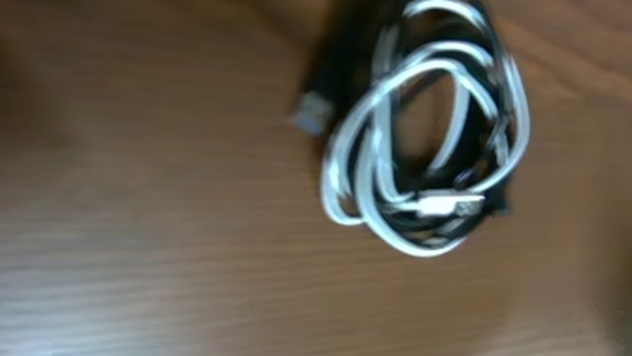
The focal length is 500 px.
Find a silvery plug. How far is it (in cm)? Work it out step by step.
Location: (312, 115)
Edges: (304, 131), (321, 95)
Span in pixels = √((321 − 304)² + (131 − 95)²) = 40 px
Actual span ≈ 1.6 cm
Depth = focal length × actual span ÷ span in pixels = 500 × 1.6 ÷ 40 = 20.0 cm
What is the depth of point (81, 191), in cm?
15.9
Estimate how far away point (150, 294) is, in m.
0.176
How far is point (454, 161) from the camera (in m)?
0.233
